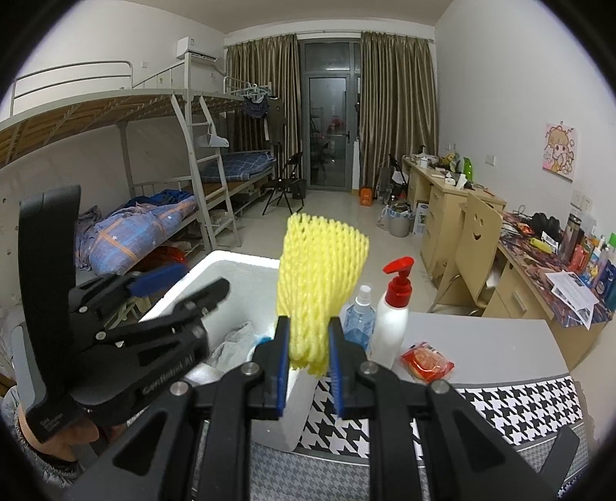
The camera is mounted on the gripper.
Find the depth of the red packet located at [426, 359]. Report lengths in m. Digits only. 0.31
Which of the spray bottle located at [360, 315] and pixel [392, 232] is at the greater distance from the camera? pixel [392, 232]
Give the depth of the pump bottle located at [392, 323] relative to the camera. Report lengths in m. Digits only. 0.24
which of pixel [400, 239] and the table located at [500, 347] does the camera see from farther away pixel [400, 239]
I need to know if pixel [271, 116] is closer than 3.9 m to the camera. yep
Check if pixel [300, 208] is closer to camera than pixel [308, 241]. nope
